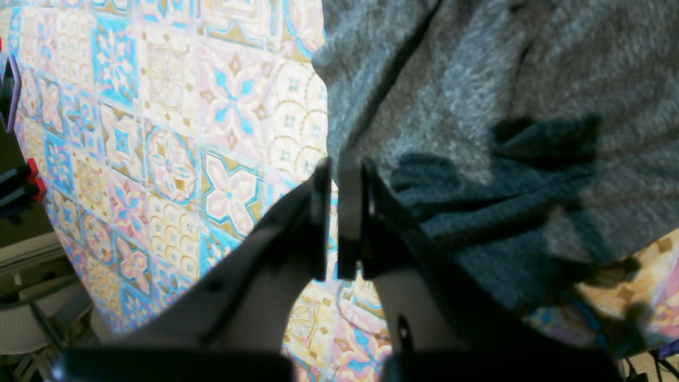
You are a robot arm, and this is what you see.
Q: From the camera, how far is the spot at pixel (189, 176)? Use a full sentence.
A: The camera is separated from the spot at pixel (189, 176) by 312mm.
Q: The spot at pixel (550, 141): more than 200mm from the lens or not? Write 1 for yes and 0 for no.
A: 0
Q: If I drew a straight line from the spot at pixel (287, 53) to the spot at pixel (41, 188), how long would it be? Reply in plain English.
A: Straight-line distance, the spot at pixel (287, 53) to the spot at pixel (41, 188): 611mm.
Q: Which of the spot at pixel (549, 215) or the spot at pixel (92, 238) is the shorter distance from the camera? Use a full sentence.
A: Looking at the spot at pixel (549, 215) and the spot at pixel (92, 238), what sits nearer the lens is the spot at pixel (549, 215).
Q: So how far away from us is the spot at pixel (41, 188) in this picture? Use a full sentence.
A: As far as I can tell, the spot at pixel (41, 188) is 526mm from the camera.
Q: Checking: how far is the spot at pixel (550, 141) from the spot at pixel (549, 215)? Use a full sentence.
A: The straight-line distance between the spot at pixel (550, 141) and the spot at pixel (549, 215) is 43mm.
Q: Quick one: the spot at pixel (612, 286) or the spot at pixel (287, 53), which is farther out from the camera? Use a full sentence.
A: Ranking the spot at pixel (287, 53) and the spot at pixel (612, 286) by depth, the farther comes out as the spot at pixel (287, 53).
